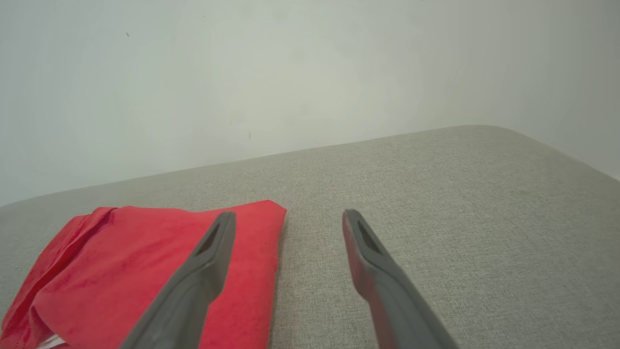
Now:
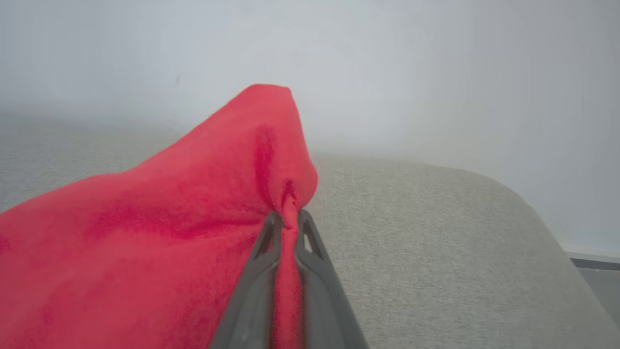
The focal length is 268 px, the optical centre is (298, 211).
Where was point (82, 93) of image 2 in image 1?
[180, 159]
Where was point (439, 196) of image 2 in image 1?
[425, 139]
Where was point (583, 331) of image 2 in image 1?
[527, 167]
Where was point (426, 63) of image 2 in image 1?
[397, 79]
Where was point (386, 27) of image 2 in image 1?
[365, 66]
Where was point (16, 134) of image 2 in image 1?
[164, 173]
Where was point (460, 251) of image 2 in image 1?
[441, 155]
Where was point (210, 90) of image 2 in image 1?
[263, 136]
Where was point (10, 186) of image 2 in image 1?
[181, 186]
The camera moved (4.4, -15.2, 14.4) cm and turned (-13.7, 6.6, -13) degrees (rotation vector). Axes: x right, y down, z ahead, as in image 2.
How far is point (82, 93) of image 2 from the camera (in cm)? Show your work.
Same point in image 1: (180, 159)
Lens distortion: too large to triangulate
Depth ≈ 42.2 cm
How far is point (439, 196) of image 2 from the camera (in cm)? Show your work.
Same point in image 1: (425, 139)
Lens distortion: small
Corrected for the turn = (425, 139) rotated by (13.7, -6.6, 13) degrees = (418, 100)
Disparity in y = 100 − 196 = -96 px
Pixels from centre = 100 − 211 = -111 px
Depth = (focal length × move down − pixels from centre × move ahead) / disparity = (268 × (-15.2) − (-111) × 14.4) / (-96) = (-4073.6 − (-1598.4)) / (-96) = -2475.2 / (-96) = 25.8 cm
